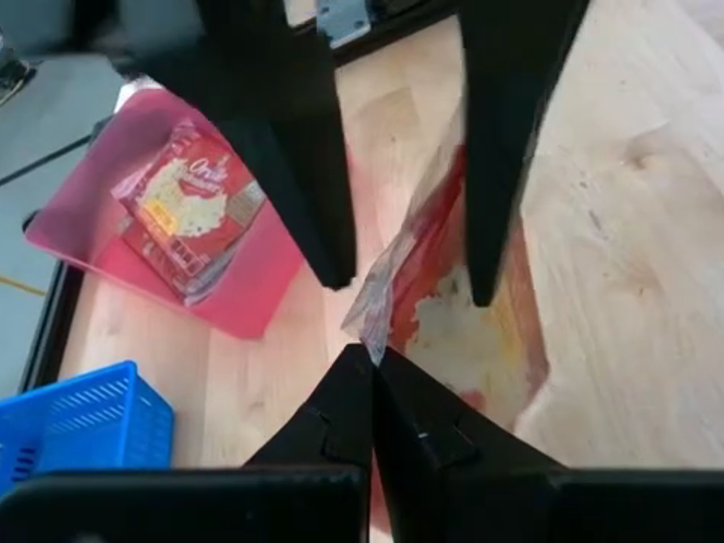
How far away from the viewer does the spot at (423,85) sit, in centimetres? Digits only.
40.8
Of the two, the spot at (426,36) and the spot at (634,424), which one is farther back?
spot at (426,36)
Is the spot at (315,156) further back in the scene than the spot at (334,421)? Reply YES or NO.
YES
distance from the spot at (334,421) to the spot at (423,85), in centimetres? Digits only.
38.5
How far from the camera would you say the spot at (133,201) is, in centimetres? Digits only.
42.3
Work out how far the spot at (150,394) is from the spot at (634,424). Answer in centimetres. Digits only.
26.9
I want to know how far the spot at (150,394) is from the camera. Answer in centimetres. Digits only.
30.2
